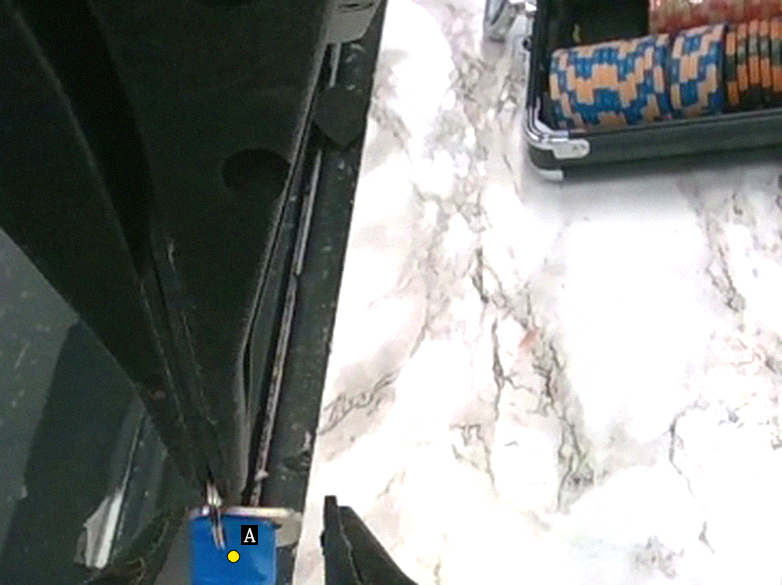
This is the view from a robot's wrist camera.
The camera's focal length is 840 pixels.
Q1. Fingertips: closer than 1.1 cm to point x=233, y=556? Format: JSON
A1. {"value": false}

